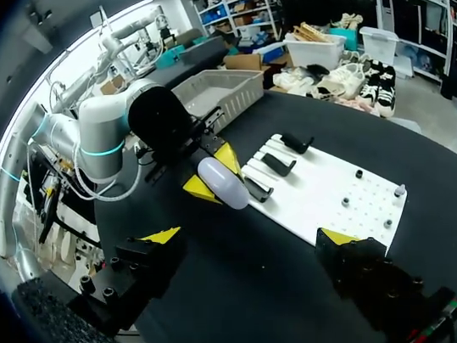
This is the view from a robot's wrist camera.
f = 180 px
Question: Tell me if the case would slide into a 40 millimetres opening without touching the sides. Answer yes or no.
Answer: yes

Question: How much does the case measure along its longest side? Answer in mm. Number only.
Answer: 56

